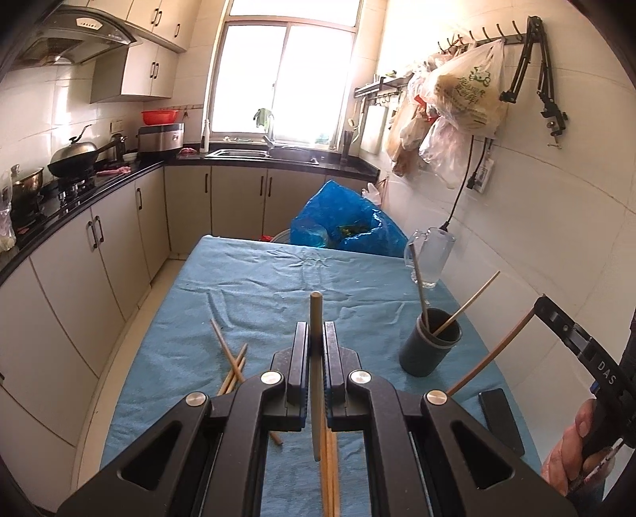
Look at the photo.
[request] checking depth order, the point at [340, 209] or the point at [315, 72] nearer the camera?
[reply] the point at [340, 209]
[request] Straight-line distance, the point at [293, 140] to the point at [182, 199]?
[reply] 1.05 m
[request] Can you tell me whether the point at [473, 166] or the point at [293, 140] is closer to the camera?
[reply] the point at [473, 166]
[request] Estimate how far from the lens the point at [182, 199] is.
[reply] 1.44 m
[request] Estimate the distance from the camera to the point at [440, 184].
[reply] 0.84 m
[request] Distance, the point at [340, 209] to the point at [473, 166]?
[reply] 0.53 m
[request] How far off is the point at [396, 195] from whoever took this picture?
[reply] 1.24 m
